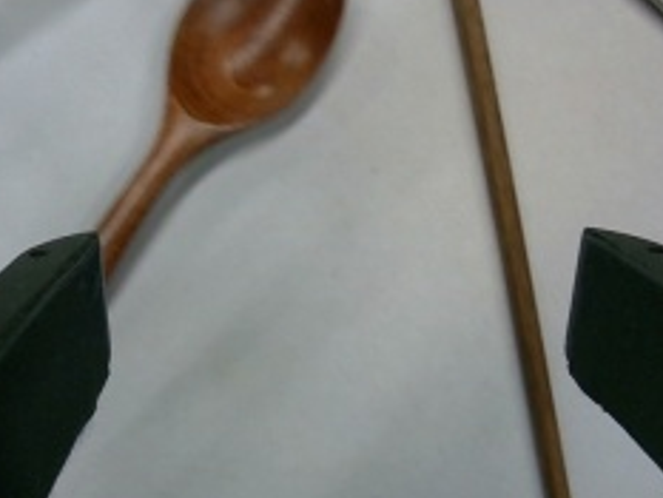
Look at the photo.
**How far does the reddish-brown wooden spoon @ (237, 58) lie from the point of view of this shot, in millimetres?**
The range from the camera to the reddish-brown wooden spoon @ (237, 58) is 164 millimetres.

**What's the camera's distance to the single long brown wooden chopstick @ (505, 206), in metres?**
The depth of the single long brown wooden chopstick @ (505, 206) is 0.178 metres.

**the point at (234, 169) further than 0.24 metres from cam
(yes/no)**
no

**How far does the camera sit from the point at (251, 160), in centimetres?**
Seen from the camera, the point at (251, 160) lies at a depth of 17.5 centimetres.

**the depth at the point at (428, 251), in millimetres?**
The estimated depth of the point at (428, 251) from the camera is 177 millimetres.

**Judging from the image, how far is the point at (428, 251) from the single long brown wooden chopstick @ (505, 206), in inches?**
The point at (428, 251) and the single long brown wooden chopstick @ (505, 206) sit about 1.0 inches from each other.

